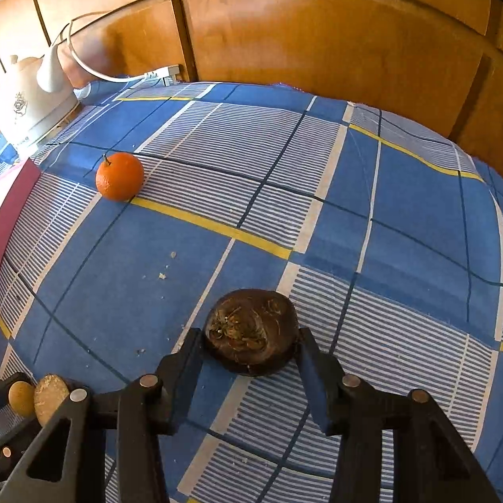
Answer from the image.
In a swap of the tangerine @ <119, 176> and the dark brown shrivelled fruit @ <251, 331>, is the tangerine @ <119, 176>'s trip across the image toward the right or left?
right
Which direction, right or left, should a viewer glance to move from the tangerine @ <119, 176> over to the dark brown shrivelled fruit @ <251, 331> in this picture?
right
